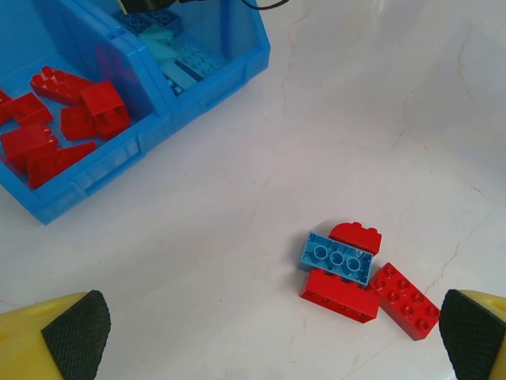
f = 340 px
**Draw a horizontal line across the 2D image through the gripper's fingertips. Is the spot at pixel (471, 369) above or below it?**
In the 2D image, the spot at pixel (471, 369) is below the gripper's fingertips.

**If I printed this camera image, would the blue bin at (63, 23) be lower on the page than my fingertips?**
No.

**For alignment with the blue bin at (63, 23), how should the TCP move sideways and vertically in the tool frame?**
About 22.1 cm left and 6.8 cm up.

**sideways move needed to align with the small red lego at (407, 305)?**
It's 12.1 cm right.

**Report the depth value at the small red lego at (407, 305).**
Somewhere near 30.1 cm.

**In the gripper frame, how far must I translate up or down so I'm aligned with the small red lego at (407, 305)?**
Go 15.8 cm down.

